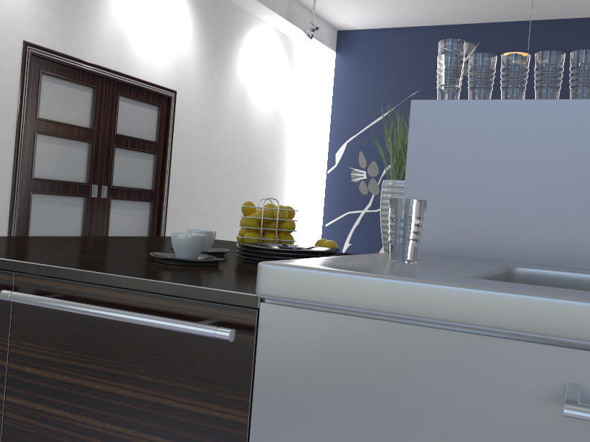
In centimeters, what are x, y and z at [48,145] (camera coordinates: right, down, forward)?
(-188, -58, 498)

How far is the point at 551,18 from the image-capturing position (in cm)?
742

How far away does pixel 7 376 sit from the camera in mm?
1264

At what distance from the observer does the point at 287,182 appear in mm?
8390

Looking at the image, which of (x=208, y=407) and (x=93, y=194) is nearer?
(x=208, y=407)

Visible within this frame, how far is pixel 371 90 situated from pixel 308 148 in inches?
46.5

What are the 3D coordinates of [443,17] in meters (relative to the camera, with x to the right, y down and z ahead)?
(1.82, -2.49, 7.75)

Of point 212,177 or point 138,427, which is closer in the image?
point 138,427

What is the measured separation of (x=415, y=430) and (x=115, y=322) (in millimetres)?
557

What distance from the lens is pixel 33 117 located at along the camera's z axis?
15.8ft

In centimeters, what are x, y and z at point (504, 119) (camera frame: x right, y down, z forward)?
(51, -25, 153)

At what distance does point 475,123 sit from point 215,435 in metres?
0.97

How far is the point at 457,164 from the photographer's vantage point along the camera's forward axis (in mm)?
1578

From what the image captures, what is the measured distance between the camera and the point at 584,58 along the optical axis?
1.46m

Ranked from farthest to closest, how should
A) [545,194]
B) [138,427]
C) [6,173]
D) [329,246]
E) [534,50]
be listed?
[534,50]
[6,173]
[329,246]
[545,194]
[138,427]

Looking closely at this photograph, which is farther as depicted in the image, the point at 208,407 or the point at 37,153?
the point at 37,153

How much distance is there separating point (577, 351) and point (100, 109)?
202 inches

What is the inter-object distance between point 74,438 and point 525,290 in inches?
33.0

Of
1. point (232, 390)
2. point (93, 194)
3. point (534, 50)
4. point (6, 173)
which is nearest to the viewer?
point (232, 390)

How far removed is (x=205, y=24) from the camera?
6564mm

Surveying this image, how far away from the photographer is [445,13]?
7.59 m

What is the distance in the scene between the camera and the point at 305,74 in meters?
8.63

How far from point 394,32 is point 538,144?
7251 millimetres
